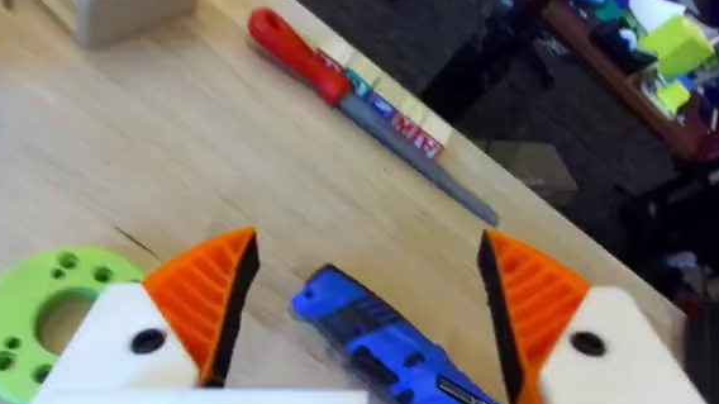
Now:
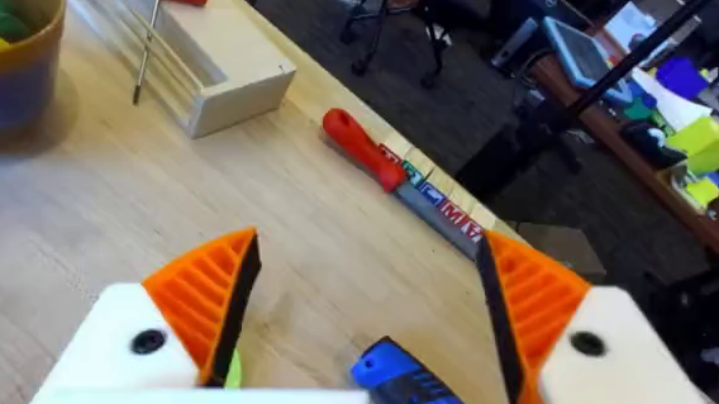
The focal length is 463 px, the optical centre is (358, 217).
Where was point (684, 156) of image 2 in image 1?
[655, 59]
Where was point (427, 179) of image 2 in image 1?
[374, 89]
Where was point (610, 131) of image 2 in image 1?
[580, 34]
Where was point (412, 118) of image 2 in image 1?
[377, 36]
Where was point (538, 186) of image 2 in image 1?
[510, 103]
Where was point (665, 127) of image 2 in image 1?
[637, 28]
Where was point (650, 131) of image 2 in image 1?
[621, 33]
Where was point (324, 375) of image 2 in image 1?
[263, 310]
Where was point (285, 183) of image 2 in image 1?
[208, 100]
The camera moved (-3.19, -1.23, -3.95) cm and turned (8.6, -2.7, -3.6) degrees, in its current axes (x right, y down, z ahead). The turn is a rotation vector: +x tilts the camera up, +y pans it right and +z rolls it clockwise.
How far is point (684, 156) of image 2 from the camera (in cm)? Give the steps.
Match in image 1: (655, 59)
Lens distortion: small
Without the rotation = (655, 59) rotated by (-8.6, 2.7, 3.6) degrees = (682, 149)
Parallax in y = 149 − 156 = -7 px, too small to triangulate
Depth by eye ≈ 117.7 cm
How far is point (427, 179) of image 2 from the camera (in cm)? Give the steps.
Match in image 1: (374, 89)
Lens distortion: small
Without the rotation = (374, 89) rotated by (-8.6, 2.7, 3.6) degrees = (401, 163)
Parallax in x = 401 − 427 = -26 px
Pixels from centre = 401 − 358 = 43 px
Depth = (focal length × move right − pixels from centre × move ahead) ÷ parallax = (463 × (-3.19) − 43 × (-3.95)) ÷ (-26) = (-1476.97 − (-169.85)) ÷ (-26) = -1307.12 ÷ (-26) = 50.3 cm
